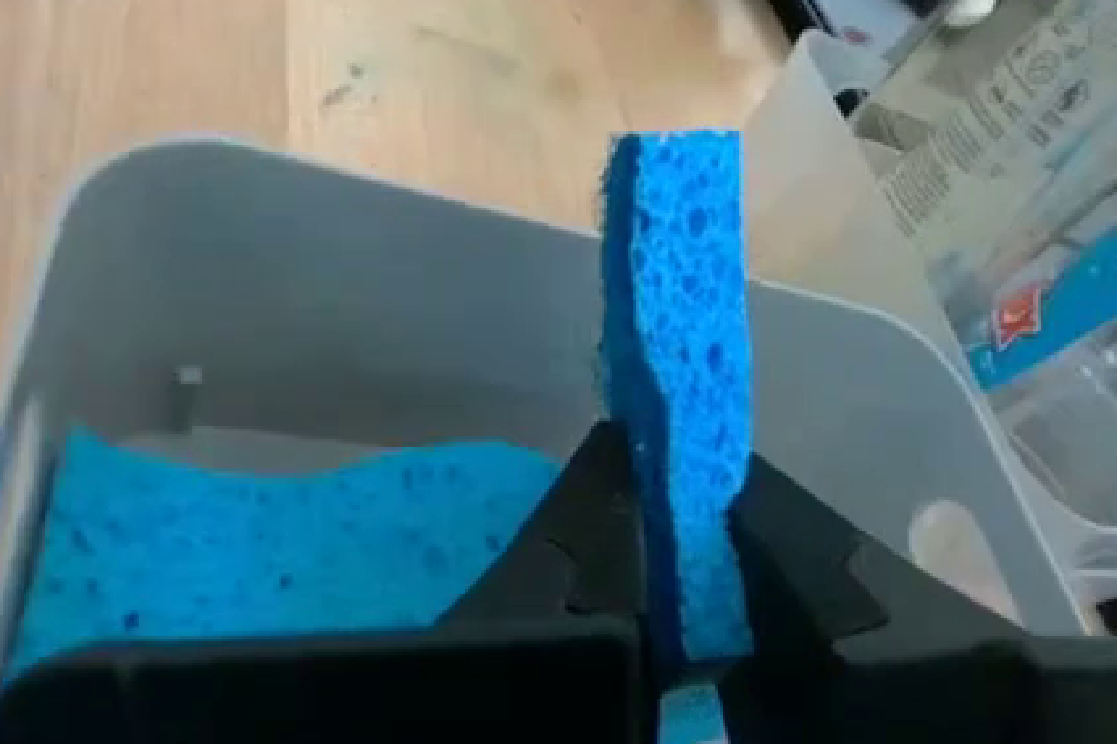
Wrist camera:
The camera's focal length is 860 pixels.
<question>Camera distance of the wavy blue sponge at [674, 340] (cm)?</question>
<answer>Approx. 9.1cm.</answer>
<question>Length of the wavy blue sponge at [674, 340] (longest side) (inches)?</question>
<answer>Approx. 2.2in.</answer>
